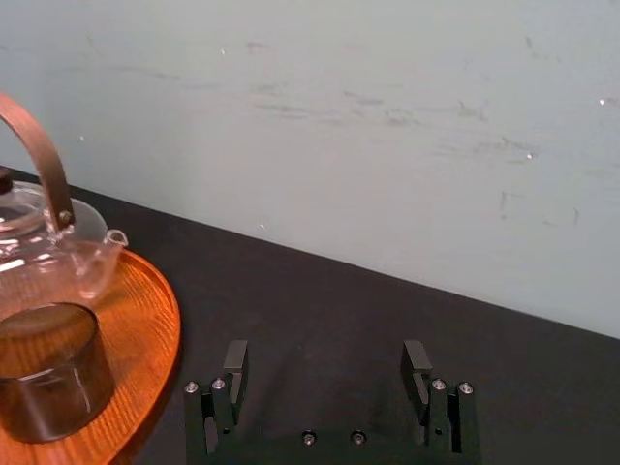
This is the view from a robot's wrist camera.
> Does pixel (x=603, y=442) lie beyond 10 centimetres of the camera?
Yes
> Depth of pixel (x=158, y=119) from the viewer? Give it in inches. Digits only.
18.2
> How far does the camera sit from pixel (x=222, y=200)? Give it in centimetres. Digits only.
48.2
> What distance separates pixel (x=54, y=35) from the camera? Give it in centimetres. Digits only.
46.6
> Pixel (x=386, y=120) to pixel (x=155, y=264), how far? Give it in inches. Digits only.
11.3
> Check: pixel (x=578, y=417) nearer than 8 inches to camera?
No
